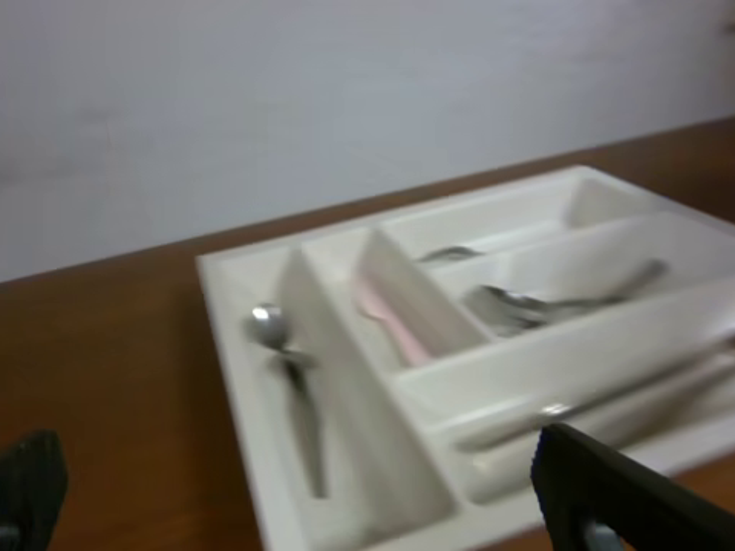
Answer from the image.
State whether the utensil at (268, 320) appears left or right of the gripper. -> left
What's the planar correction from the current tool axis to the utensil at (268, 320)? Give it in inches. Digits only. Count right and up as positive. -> (-1.2, -6.0)
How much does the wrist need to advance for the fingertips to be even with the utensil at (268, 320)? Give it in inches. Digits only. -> 11.8
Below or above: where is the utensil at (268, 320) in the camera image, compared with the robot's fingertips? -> above
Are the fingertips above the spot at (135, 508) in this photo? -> yes
